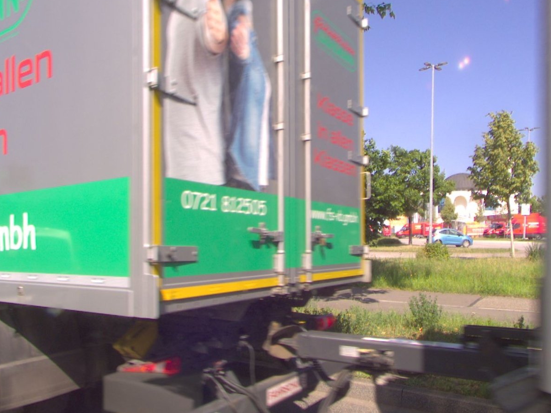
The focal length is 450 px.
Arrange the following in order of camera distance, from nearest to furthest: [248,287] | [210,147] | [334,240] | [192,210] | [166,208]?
1. [166,208]
2. [192,210]
3. [210,147]
4. [248,287]
5. [334,240]

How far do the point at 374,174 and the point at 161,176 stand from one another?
263 centimetres

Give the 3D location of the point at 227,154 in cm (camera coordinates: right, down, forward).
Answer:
(-26, -26, 246)

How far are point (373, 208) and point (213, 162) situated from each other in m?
1.97

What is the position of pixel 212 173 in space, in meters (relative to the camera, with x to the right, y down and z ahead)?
(-0.32, -0.16, 2.34)

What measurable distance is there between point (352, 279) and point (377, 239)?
452mm

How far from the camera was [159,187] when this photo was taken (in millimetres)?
2140

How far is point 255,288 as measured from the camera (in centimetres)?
263

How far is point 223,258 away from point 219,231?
139 millimetres

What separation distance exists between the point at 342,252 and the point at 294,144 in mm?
1030

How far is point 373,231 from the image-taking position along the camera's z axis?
155 inches

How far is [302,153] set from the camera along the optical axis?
3051mm

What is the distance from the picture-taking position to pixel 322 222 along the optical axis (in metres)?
3.21

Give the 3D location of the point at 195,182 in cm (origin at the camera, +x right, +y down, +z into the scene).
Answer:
(-39, -11, 220)

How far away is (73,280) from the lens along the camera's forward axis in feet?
8.01

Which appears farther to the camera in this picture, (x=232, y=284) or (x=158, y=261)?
(x=232, y=284)

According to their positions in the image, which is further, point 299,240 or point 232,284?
point 299,240

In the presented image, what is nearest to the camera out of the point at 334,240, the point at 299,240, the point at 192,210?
the point at 192,210

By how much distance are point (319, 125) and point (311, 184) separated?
16.4 inches

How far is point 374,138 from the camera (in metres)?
4.09

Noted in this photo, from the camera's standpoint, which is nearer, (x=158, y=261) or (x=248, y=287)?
(x=158, y=261)

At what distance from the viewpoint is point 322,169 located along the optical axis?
3.22 meters

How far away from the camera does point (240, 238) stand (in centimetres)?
251
